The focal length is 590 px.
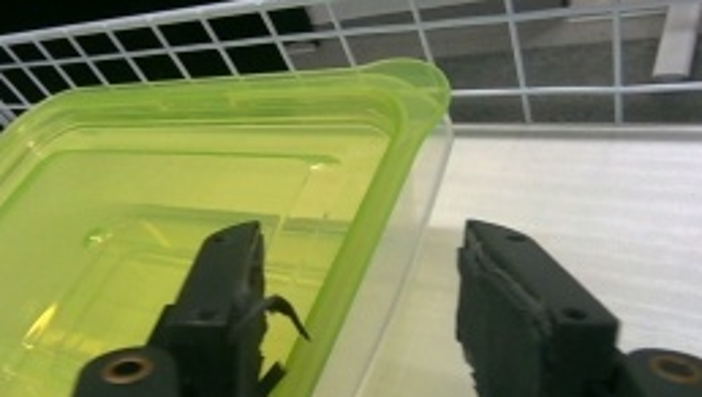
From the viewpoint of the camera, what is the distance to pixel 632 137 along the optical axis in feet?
0.547

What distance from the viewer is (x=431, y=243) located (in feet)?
0.541

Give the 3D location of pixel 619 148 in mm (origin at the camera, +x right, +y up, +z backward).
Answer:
(72, 13, -166)

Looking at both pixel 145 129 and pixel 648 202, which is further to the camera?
pixel 145 129

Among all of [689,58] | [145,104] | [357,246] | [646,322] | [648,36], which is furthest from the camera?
[648,36]

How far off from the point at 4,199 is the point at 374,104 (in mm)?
132

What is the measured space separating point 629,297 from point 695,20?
4.919ft

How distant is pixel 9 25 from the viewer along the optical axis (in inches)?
45.27

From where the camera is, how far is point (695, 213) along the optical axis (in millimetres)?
146

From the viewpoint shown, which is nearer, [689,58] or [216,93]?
[216,93]

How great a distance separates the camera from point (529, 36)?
1579 millimetres

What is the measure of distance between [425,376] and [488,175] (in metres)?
0.065

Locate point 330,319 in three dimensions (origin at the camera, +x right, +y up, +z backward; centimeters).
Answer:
(-0.4, -2.0, -9.8)

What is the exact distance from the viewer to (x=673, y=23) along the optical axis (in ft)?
4.641

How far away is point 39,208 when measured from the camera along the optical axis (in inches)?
7.26

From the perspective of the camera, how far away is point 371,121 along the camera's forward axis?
0.485 feet

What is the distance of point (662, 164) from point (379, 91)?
78 mm
